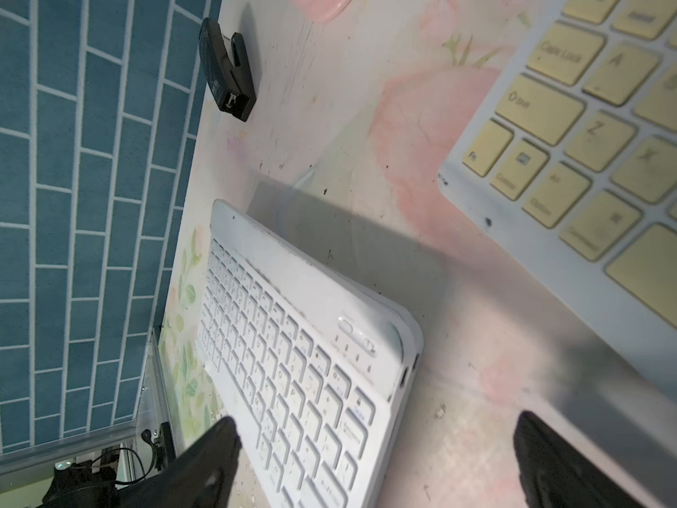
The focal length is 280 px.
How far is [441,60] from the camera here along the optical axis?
0.441 feet

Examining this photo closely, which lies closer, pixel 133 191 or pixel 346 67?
pixel 346 67

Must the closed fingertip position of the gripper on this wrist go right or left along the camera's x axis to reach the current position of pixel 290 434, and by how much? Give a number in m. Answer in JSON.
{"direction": "left", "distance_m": 0.038}

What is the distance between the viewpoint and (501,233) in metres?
0.10

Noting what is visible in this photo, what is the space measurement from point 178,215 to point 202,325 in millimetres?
350

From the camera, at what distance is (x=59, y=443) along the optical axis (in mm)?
676

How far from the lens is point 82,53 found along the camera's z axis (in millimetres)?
419

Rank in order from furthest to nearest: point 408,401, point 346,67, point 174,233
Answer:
1. point 174,233
2. point 346,67
3. point 408,401

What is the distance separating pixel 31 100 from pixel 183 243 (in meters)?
0.23

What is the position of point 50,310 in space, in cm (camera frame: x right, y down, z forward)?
(-49.0, 9.1, 54.5)

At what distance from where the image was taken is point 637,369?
7.3cm

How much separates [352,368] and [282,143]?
0.19 meters

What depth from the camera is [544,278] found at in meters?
0.09

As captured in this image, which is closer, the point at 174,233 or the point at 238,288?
the point at 238,288

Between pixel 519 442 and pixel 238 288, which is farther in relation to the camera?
pixel 238 288

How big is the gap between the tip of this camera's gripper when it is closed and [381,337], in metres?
0.04

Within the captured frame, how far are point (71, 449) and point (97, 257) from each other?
44.9 cm

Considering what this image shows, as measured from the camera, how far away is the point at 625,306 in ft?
0.25

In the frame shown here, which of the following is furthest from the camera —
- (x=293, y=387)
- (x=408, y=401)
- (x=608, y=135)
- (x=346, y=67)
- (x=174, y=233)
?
(x=174, y=233)

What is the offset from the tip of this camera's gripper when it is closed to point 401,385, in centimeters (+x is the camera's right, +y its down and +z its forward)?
(1.5, -0.3, 2.1)

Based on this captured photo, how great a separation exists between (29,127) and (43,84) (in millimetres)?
55

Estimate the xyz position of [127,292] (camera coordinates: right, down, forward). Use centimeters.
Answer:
(-40.2, 7.0, 59.5)

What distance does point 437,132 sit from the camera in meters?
0.13

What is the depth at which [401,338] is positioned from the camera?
0.377 ft

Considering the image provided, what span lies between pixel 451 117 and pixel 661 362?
111 mm

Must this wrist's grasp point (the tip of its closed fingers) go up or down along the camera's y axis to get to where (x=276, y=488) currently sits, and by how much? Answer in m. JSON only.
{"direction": "down", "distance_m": 0.081}

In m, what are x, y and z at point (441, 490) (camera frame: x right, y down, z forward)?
(0.047, 0.099, 0.121)
